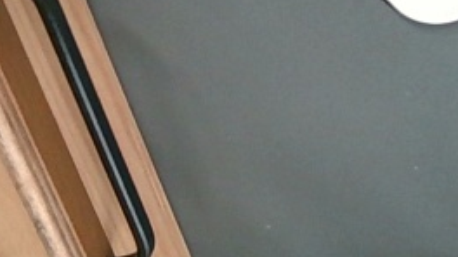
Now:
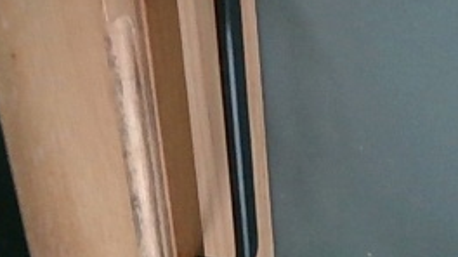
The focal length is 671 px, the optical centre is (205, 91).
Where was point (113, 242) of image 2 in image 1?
[24, 253]
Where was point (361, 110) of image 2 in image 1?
[218, 105]
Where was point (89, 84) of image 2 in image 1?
out of view
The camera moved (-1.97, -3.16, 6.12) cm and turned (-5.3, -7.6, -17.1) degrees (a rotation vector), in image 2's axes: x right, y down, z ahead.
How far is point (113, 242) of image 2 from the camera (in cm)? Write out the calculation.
In image 1: (24, 253)
Lens distortion: small
Corrected for the turn = (24, 253) rotated by (5.3, 7.6, 17.1) degrees = (89, 141)
Disparity in y = 141 - 242 = -101 px
Pixels from centre = 141 - 91 = 50 px
Depth = (focal length × move down - pixels from centre × move ahead) / disparity = (671 × (-3.16) - 50 × 6.12) / (-101) = (-2120.36 - 306) / (-101) = -2426.36 / (-101) = 24.0 cm
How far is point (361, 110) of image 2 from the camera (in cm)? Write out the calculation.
In image 1: (218, 105)
Lens distortion: small
Corrected for the turn = (218, 105) rotated by (5.3, 7.6, 17.1) degrees = (311, 60)
Disparity in x = 311 - 361 = -50 px
Pixels from centre = 311 - 205 = 106 px
Depth = (focal length × move right - pixels from centre × move ahead) / disparity = (671 × (-1.97) - 106 × 6.12) / (-50) = (-1321.87 - 648.72) / (-50) = -1970.59 / (-50) = 39.4 cm
